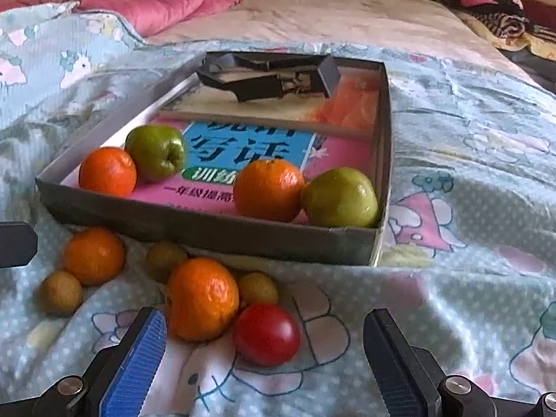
Input: Does a band rising from the image's bottom edge touch the green fruit at (340, 196) before it touches the red tomato at (266, 335)?
Output: no
Input: If a scanner read this picture from top to bottom, which of the red tomato at (266, 335) or the green fruit at (340, 196) would get scanned first?
Output: the green fruit
